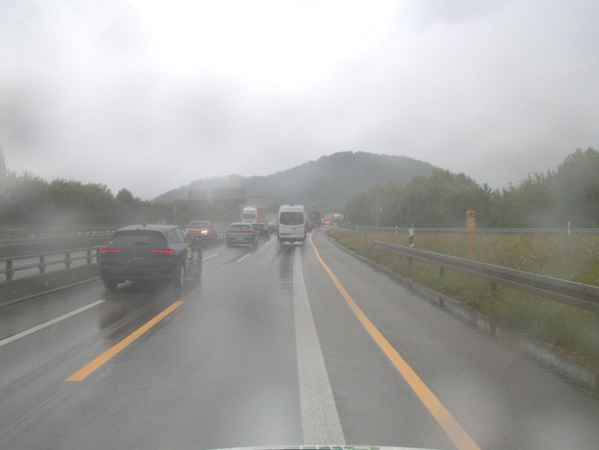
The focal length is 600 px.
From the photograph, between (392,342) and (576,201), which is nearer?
(392,342)

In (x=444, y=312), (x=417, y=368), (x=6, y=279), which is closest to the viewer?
(x=417, y=368)

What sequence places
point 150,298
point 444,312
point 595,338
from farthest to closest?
point 150,298 > point 444,312 > point 595,338

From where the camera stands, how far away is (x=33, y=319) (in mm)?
11559

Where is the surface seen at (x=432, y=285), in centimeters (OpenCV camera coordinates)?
(332, 144, 1502)

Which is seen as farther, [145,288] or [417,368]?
[145,288]

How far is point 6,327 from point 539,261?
55.2 feet

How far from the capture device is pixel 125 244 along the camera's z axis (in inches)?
500

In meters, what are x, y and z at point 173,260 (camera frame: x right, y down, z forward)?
(-2.70, 0.72, 12.89)

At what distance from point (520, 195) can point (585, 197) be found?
9.49 metres

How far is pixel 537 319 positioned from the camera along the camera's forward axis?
8971 mm

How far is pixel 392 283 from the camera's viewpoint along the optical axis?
616 inches

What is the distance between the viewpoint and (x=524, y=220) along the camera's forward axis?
59.8 m

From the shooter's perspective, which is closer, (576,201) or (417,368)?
(417,368)

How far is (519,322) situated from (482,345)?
76.6 inches

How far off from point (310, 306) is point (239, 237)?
86.8 feet

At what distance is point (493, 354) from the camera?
7.12 meters

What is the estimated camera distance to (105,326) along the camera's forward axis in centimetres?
1243

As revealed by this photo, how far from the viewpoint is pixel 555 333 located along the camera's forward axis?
27.2 ft

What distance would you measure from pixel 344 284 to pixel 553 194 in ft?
153

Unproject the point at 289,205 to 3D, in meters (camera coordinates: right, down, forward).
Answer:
(-0.68, -1.20, 39.44)

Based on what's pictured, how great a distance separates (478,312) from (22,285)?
8642mm

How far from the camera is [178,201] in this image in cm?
1296
